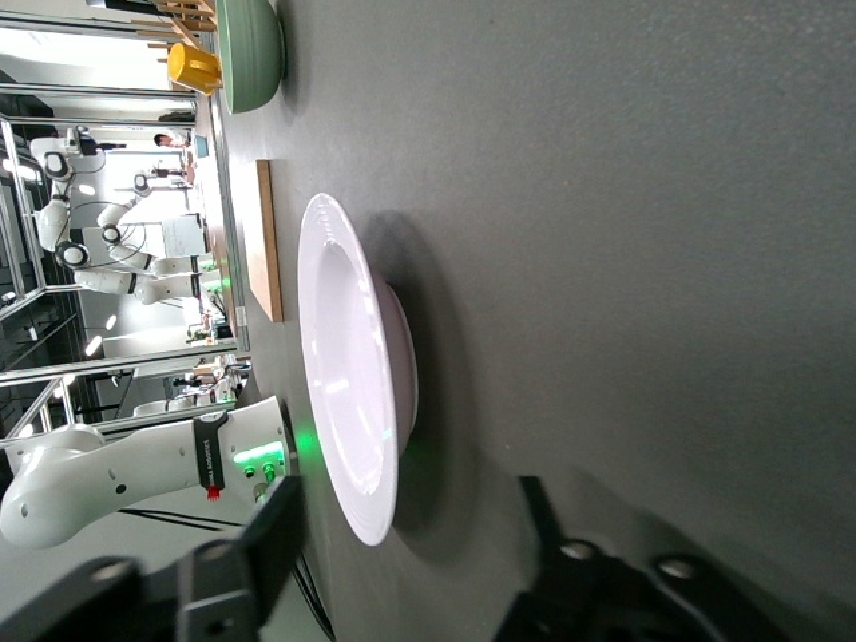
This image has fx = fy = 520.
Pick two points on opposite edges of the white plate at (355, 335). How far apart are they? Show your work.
Actual size ≈ 17.7 cm
Edges: (332, 199), (387, 531)
Size in the image = √((387 - 332)² + (531 - 199)²) = 337 px
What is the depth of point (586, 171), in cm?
15.3
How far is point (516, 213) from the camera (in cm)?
18.8
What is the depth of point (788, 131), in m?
0.101
